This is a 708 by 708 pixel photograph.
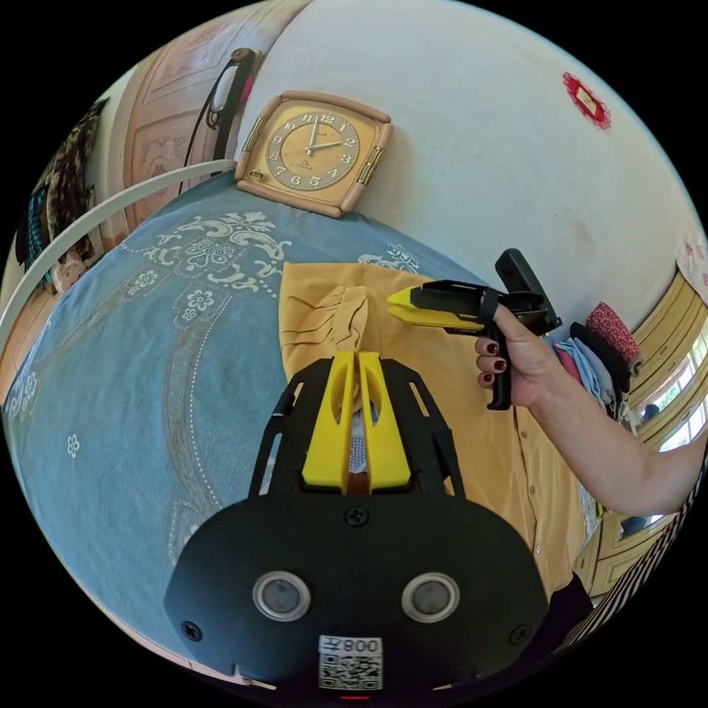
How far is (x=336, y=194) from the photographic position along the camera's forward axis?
519 mm

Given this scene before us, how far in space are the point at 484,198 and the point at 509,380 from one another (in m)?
0.785

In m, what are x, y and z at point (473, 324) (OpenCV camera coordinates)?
(0.115, -0.036, 0.185)

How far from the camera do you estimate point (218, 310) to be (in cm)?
24.7

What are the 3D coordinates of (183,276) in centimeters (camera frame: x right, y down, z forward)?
(-28.1, -13.6, 24.8)

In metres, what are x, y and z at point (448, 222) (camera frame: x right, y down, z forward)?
(0.350, -0.532, 0.647)

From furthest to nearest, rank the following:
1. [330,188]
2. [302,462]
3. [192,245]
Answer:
[330,188] → [192,245] → [302,462]

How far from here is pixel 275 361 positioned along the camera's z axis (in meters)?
0.241

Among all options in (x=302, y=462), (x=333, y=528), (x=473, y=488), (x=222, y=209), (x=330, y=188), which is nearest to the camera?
(x=333, y=528)

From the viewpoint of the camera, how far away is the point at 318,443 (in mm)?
72

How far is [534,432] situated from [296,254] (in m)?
0.657

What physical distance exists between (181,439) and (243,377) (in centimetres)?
9.7

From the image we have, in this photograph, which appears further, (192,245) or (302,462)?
(192,245)

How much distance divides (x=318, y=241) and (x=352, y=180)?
0.293 m

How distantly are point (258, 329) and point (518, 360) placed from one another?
0.304 meters

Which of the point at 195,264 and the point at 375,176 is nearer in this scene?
the point at 195,264

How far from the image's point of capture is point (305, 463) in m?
0.065

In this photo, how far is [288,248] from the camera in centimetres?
38.3

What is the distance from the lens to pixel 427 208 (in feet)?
2.040

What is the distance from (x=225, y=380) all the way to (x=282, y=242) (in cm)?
33.3

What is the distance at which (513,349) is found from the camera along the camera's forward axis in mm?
166

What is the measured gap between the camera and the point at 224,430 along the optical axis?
0.176 m
